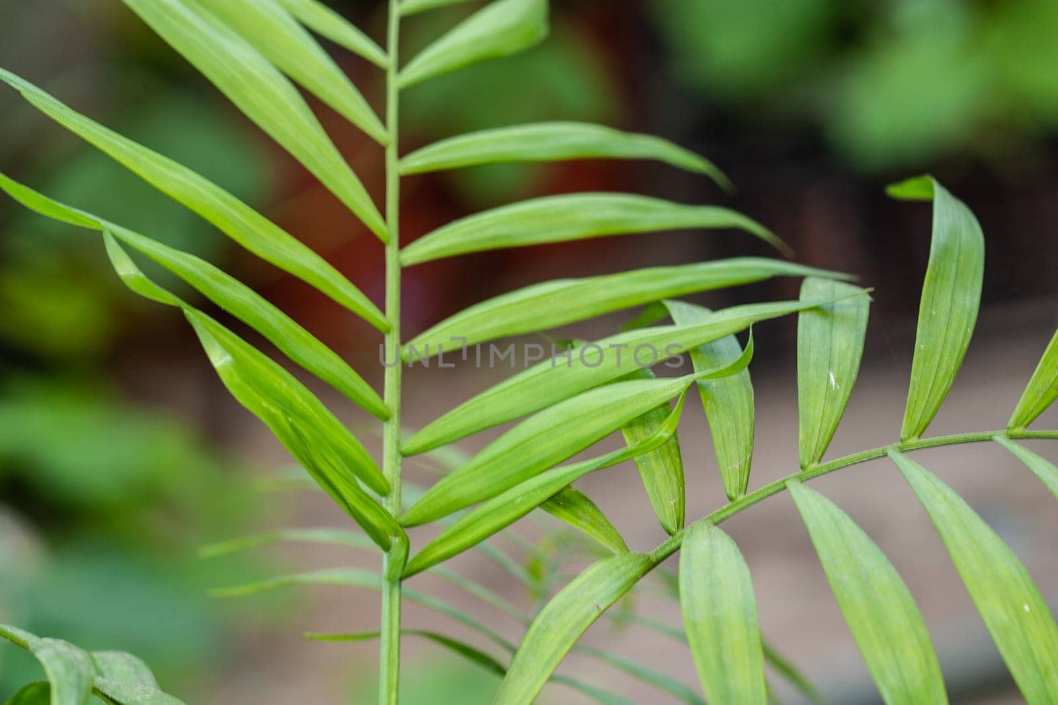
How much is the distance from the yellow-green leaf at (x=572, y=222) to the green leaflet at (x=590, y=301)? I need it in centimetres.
3.8 centimetres.

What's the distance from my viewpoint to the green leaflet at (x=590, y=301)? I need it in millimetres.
395 millimetres.

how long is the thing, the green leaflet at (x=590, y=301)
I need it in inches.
5.2 inches.

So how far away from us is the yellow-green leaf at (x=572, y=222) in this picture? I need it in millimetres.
422 millimetres.

